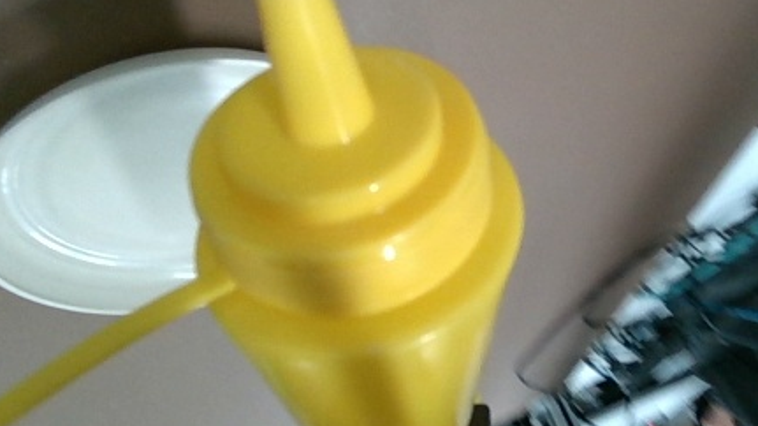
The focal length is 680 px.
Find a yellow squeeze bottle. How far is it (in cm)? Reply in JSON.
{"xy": [357, 194], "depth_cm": 7.1}
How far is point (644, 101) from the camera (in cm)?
48.2
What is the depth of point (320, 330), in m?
0.080
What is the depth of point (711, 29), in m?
0.443
